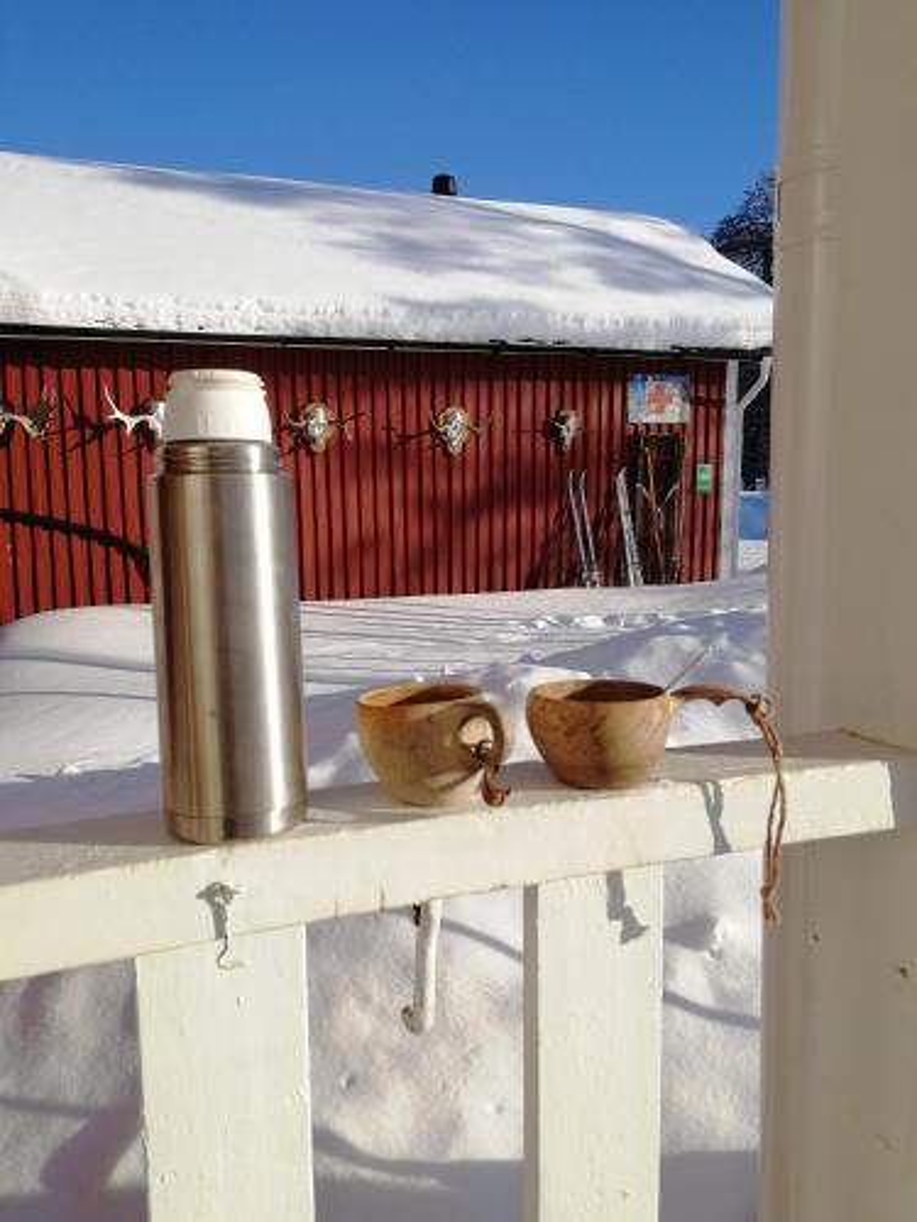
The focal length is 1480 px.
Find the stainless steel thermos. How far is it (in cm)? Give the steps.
Location: (223, 614)
Opposite edges: (213, 370), (233, 834)
Apparent size = √((233 - 213)² + (834 - 370)²) = 464 px
Actual size ≈ 28.2 cm
Distance = focal length × actual size / apparent size = 1480 × 28.2 / 464 = 89.9 cm
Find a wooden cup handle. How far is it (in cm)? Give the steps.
Location: (487, 749)
Opposite edges: (480, 700), (500, 805)
Apparent size = √((500 - 480)² + (805 - 700)²) = 107 px
Actual size ≈ 6.9 cm
Distance = focal length × actual size / apparent size = 1480 × 6.9 / 107 = 95.4 cm
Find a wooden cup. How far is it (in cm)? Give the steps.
Location: (607, 727)
Opposite edges: (534, 739), (744, 697)
Apparent size = √((744 - 534)² + (739 - 697)²) = 214 px
Actual size ≈ 14.3 cm
Distance = focal length × actual size / apparent size = 1480 × 14.3 / 214 = 98.9 cm
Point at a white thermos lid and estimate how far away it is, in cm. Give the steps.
Location: (216, 406)
Opposite edges: (167, 404), (267, 411)
Apparent size = √((267 - 167)² + (411 - 404)²) = 100 px
Actual size ≈ 6.1 cm
Distance = focal length × actual size / apparent size = 1480 × 6.1 / 100 = 90.3 cm
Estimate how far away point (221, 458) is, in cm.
88.6
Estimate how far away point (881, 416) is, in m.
1.064
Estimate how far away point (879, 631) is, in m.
1.077
